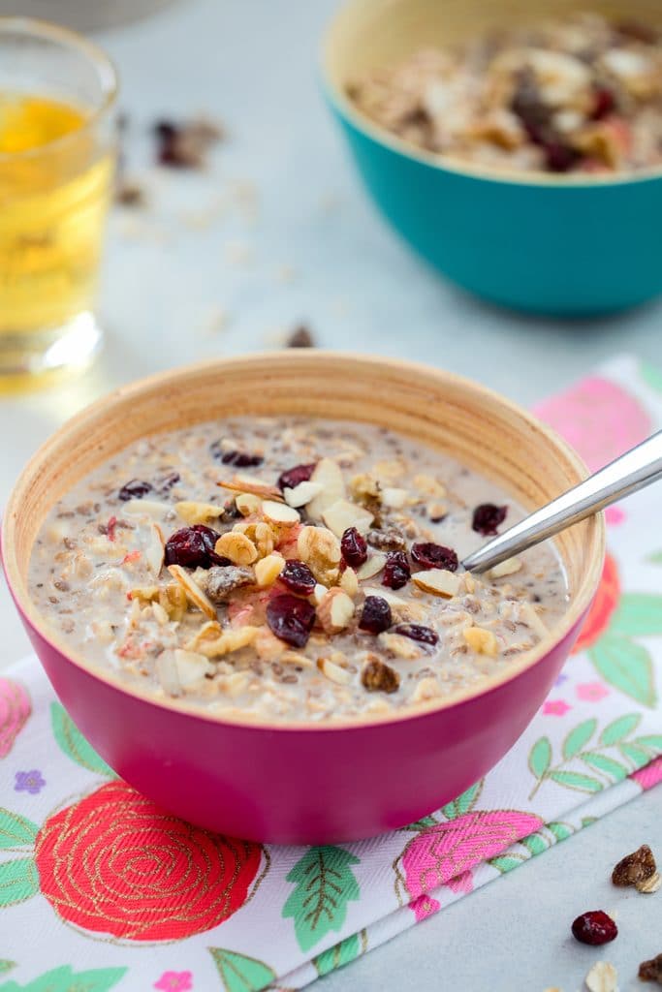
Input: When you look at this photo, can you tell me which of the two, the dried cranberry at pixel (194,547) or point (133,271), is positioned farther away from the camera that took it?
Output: Point (133,271).
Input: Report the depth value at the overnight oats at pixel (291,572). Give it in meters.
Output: 0.438 m.
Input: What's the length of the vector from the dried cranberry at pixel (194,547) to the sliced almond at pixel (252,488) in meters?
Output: 0.030 m.
